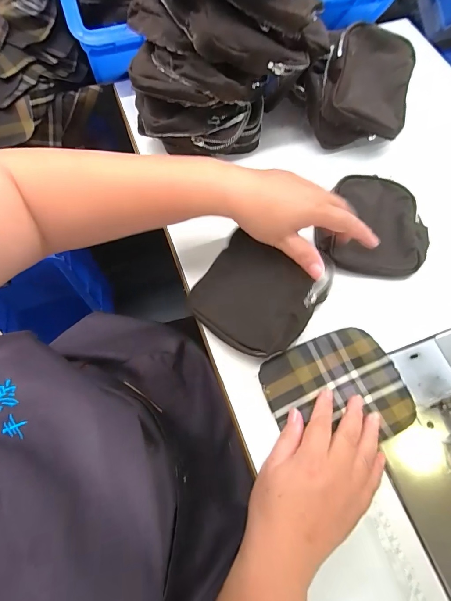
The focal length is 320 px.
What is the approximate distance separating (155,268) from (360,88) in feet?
2.527

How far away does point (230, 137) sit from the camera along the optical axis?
400 mm

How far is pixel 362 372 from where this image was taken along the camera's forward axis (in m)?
0.356

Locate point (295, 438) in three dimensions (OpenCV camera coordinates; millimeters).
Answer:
(63, 127, 308)

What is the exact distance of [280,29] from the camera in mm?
342

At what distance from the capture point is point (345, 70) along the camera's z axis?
417 mm

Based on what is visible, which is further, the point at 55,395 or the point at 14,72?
the point at 14,72

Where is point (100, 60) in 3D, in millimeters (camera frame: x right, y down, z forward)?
(-182, -347, 445)

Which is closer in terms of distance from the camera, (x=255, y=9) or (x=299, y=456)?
(x=299, y=456)

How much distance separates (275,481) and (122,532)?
0.125 metres

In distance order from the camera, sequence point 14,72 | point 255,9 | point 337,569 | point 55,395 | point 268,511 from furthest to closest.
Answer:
point 14,72 > point 255,9 > point 337,569 > point 268,511 > point 55,395

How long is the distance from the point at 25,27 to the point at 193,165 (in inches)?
15.07

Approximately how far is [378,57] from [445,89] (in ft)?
0.691

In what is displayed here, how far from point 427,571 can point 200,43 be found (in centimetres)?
54.4

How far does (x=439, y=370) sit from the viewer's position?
0.362 m

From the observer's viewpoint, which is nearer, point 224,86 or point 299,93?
point 224,86

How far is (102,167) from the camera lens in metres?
0.284

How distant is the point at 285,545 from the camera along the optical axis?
0.257 meters

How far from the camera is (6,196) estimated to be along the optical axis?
250 mm

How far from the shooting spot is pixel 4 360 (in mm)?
219

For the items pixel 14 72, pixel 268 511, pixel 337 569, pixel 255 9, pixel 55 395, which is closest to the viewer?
pixel 55 395

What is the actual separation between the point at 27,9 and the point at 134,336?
49.1cm

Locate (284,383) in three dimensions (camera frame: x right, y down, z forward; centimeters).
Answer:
(6.0, 8.6, 34.4)
